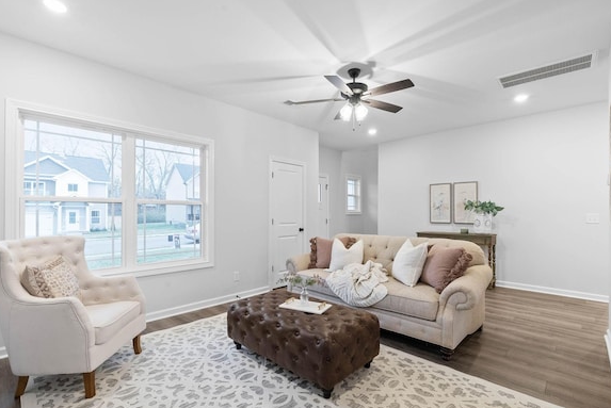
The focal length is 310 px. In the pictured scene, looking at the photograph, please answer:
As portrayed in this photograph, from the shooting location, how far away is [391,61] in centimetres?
308

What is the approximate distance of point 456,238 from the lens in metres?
5.08

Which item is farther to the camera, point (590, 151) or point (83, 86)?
point (590, 151)

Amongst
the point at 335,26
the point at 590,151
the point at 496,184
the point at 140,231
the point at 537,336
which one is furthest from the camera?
the point at 496,184

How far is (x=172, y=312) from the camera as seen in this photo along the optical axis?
3.68 meters

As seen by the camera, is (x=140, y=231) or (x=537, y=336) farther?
(x=140, y=231)

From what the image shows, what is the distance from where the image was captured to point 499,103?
4.28m

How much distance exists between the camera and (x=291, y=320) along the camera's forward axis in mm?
2321

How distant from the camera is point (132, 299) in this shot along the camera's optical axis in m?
2.67

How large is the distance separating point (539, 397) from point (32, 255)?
3.81 metres

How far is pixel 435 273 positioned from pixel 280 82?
2675mm

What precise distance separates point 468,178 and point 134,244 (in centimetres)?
524

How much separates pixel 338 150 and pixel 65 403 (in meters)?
6.43

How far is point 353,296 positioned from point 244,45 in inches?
102

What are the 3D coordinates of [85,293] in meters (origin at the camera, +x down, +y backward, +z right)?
(0.76, -2.62, -1.85)

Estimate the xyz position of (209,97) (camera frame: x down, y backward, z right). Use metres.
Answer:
(-1.41, -4.14, -1.27)

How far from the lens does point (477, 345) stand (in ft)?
9.26

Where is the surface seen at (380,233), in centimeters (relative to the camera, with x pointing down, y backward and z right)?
(64, -655, 159)

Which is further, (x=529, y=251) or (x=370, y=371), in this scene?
(x=529, y=251)

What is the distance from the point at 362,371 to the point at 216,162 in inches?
121

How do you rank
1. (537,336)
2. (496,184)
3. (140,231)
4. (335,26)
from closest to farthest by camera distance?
(335,26)
(537,336)
(140,231)
(496,184)

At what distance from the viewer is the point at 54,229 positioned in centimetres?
305

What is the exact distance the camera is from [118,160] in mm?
3474
